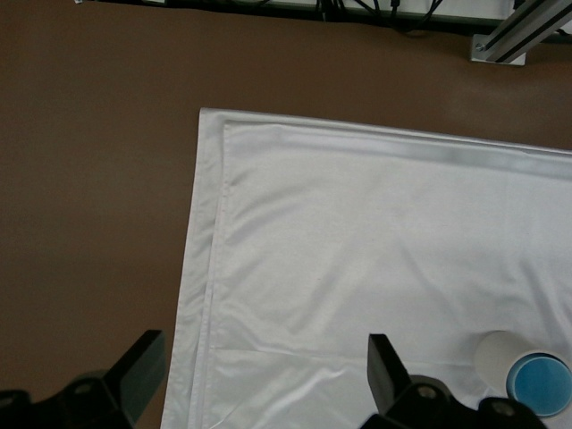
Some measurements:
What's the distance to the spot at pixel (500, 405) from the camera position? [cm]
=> 9.6 centimeters
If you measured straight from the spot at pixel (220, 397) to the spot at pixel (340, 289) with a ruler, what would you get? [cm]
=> 25.4 centimeters
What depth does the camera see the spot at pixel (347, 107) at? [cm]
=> 53.2 centimeters
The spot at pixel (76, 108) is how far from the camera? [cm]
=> 54.7 centimeters
